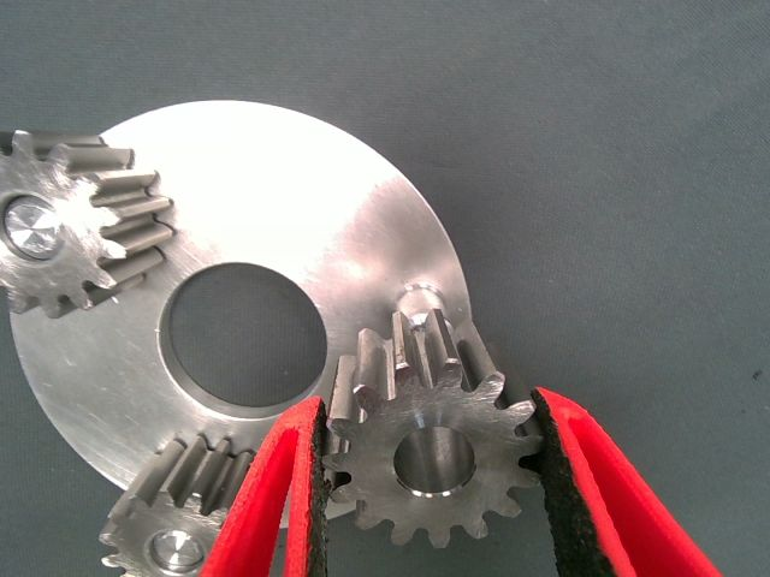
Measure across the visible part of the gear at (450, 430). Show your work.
Physical span ≈ 3.9 cm
Edges: (330, 418), (541, 439)
Span in the image = sqrt((541 - 330)^2 + (439 - 418)^2) = 212 px
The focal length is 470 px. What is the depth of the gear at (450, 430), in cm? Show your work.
Distance from the camera = focal length * physical span / span in the image = 470 * 3.9 / 212 = 8.6 cm
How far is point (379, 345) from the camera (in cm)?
10.2
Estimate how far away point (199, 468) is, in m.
0.139
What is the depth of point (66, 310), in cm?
10.7
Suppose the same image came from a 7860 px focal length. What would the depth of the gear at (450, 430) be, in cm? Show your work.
Distance from the camera = focal length * physical span / span in the image = 7860 * 3.9 / 212 = 144.6 cm
